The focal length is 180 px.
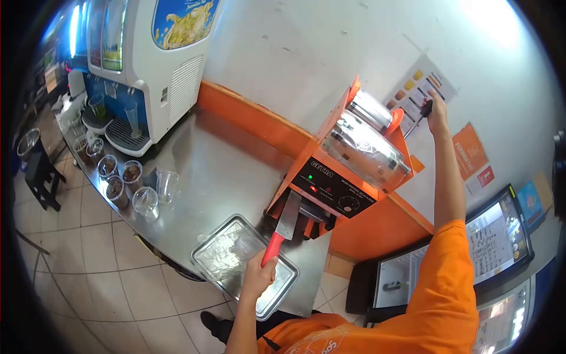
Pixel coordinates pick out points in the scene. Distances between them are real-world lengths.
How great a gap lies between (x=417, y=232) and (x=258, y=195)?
1198mm

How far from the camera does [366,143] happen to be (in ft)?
1.00

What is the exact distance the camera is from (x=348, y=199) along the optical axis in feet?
1.44

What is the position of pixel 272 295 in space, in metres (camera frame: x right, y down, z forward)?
(-0.058, 0.389, 0.506)

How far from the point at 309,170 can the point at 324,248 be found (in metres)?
0.41

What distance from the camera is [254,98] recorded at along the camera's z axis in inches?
28.99

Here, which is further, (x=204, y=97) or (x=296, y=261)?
(x=204, y=97)

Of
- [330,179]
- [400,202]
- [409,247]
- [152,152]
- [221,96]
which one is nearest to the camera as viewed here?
[330,179]

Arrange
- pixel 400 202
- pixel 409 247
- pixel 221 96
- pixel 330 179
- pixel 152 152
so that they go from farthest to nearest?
pixel 409 247 → pixel 400 202 → pixel 221 96 → pixel 152 152 → pixel 330 179

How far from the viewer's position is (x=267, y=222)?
660mm

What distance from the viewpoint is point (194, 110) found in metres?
0.81

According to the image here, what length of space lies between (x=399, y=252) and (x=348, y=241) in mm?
494

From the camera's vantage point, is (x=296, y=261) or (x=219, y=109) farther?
(x=219, y=109)

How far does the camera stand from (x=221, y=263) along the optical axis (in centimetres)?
50.0

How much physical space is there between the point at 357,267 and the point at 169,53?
1.95 m

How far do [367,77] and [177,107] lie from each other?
29.34 inches

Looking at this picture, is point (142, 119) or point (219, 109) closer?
point (142, 119)

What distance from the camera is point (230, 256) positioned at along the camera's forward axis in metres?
0.53

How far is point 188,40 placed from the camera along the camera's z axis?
39.0 centimetres

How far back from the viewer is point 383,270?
4.095 ft

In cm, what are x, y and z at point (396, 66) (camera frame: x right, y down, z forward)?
(37.6, -39.3, 46.9)

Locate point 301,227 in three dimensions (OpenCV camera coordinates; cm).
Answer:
(4.6, 19.8, 71.1)

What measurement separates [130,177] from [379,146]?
68.8cm
